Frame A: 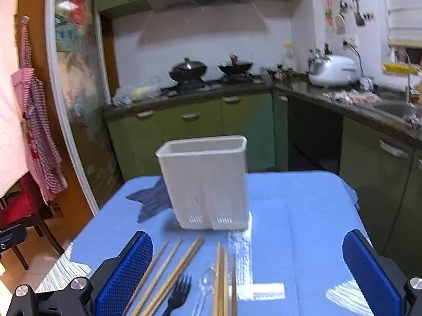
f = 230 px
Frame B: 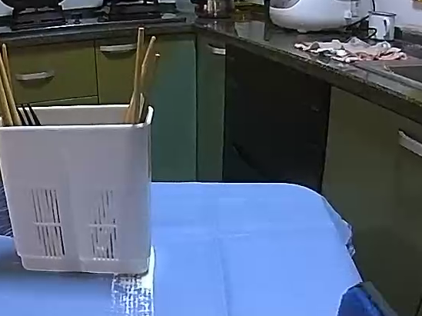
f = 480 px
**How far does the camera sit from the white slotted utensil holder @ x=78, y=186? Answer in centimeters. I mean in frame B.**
I'd say 42.7 cm.

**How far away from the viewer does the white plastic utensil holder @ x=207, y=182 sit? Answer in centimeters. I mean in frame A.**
The camera is 37.2 cm from the white plastic utensil holder @ x=207, y=182.

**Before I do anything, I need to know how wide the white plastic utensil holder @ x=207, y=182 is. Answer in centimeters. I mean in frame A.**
About 13.8 cm across.

